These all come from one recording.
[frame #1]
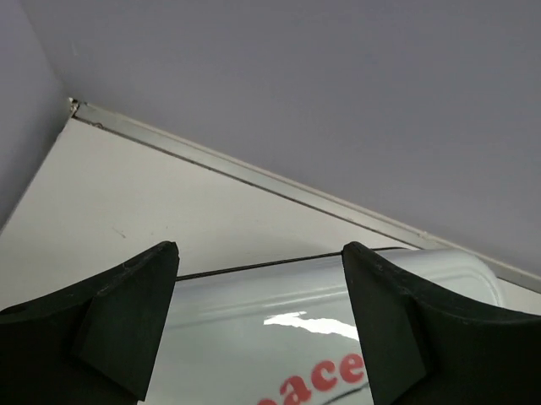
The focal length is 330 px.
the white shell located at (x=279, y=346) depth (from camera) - 247 millimeters
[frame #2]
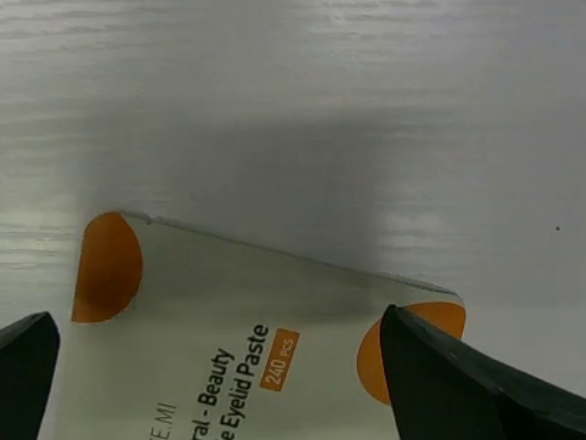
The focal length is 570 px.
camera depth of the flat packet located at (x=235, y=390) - 176 millimeters
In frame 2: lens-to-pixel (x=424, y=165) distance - 156 millimeters
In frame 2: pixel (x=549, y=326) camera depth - 178 millimeters
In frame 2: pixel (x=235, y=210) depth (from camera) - 155 millimeters
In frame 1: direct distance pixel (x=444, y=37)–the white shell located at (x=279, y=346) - 273 millimeters
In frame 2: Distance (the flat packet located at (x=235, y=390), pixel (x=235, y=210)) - 60 millimeters
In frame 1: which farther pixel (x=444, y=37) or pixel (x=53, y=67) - Pixel (x=53, y=67)
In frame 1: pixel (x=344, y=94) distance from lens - 345 millimeters
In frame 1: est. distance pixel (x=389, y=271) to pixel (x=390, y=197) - 436 millimeters
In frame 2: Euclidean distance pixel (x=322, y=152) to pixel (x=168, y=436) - 105 millimeters
